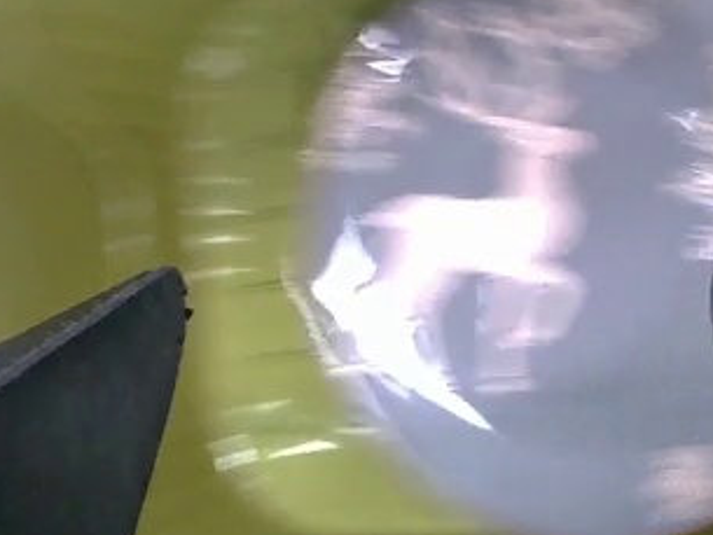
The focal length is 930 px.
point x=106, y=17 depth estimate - 14.8 inches
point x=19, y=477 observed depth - 4.1 inches
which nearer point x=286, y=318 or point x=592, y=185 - point x=592, y=185
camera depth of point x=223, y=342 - 16.6 inches
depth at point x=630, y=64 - 10.3 inches
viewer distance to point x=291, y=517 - 15.3 inches
